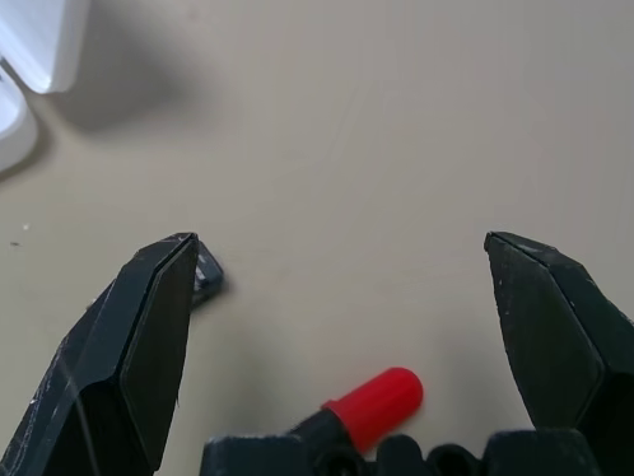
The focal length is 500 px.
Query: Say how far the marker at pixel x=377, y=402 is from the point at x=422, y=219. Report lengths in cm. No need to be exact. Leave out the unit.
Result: 8
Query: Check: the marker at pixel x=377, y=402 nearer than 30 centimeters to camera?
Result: Yes
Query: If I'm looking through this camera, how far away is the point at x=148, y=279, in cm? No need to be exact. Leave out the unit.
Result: 10
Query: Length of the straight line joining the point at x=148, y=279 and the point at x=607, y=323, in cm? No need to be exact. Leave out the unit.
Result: 8
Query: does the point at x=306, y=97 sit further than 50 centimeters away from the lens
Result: No
